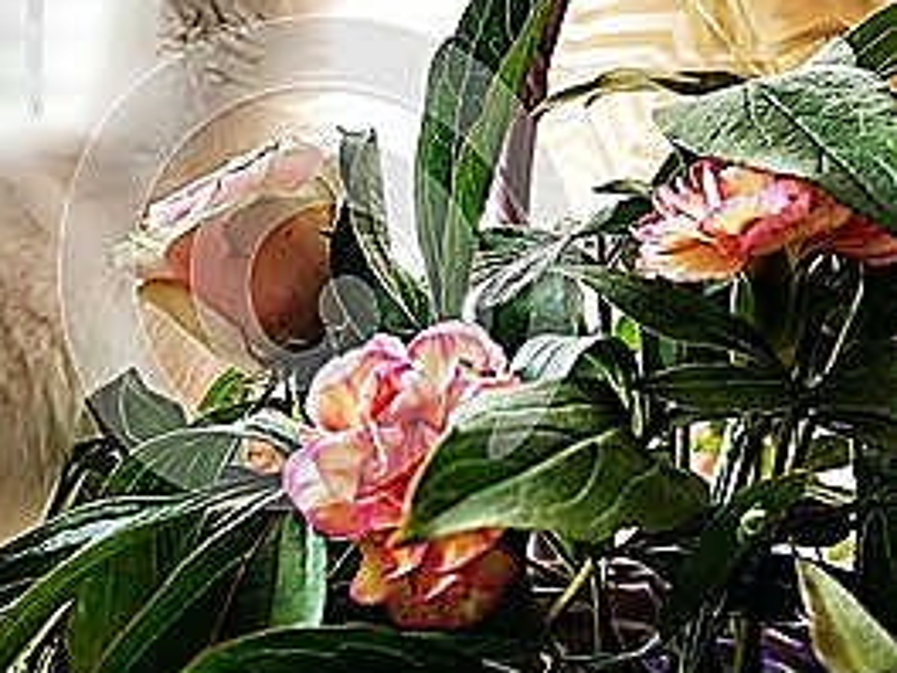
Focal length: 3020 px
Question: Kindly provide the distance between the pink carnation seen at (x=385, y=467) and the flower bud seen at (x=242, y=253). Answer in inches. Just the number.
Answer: 3.9

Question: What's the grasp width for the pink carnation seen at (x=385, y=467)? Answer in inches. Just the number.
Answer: 2.3

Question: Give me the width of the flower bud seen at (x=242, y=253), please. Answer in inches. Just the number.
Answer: 1.8

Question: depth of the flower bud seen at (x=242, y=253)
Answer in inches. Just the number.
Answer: 26.7

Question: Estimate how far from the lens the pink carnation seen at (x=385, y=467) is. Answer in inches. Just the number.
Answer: 23.4

